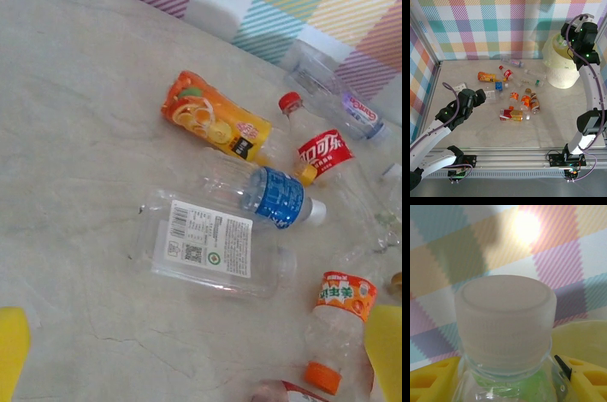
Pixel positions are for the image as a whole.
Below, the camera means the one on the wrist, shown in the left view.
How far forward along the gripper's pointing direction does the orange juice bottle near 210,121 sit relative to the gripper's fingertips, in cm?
Approx. 31.7 centimeters
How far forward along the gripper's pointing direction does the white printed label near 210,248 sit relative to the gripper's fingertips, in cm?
Approx. 19.0 centimeters
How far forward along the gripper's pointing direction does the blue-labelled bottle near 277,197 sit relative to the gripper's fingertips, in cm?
Approx. 24.8 centimeters
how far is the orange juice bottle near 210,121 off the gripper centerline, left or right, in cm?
2.0 centimeters to the right
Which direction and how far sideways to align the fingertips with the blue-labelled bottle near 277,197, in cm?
8.8 centimeters to the right
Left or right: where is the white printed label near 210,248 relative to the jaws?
Right
